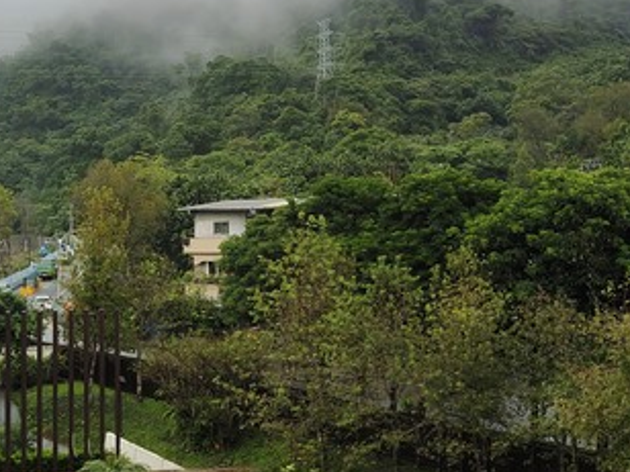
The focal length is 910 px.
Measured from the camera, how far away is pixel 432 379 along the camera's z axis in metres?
16.4

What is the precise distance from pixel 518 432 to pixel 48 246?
44.9m

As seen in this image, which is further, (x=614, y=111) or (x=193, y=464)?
(x=614, y=111)

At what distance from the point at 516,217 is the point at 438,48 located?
194 ft

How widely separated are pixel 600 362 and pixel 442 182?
9.72 m

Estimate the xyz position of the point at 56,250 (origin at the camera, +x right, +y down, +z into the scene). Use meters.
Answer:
(-14.84, 0.84, 51.08)

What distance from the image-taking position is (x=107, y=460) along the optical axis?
16516 mm

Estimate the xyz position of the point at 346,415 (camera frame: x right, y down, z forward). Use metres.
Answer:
(0.56, 3.34, 17.24)

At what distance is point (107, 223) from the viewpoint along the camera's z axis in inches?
1258

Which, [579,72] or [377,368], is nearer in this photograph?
[377,368]

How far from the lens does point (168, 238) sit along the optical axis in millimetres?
46186

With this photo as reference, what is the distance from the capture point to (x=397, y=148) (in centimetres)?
5107

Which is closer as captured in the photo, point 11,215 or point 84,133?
point 11,215

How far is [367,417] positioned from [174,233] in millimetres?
29144

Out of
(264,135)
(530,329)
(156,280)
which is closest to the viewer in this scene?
(530,329)

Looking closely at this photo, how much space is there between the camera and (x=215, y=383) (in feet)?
67.1

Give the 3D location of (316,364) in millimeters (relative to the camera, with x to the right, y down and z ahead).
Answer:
(-7, 2508, 17999)

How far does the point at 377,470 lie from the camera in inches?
782

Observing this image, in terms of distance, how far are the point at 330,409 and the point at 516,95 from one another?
52076 mm

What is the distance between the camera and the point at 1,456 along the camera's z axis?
18123 mm

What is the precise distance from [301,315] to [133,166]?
3323 centimetres

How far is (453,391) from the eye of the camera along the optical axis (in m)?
16.3

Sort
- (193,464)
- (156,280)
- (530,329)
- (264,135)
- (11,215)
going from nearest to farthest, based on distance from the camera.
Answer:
(530,329) < (193,464) < (156,280) < (11,215) < (264,135)
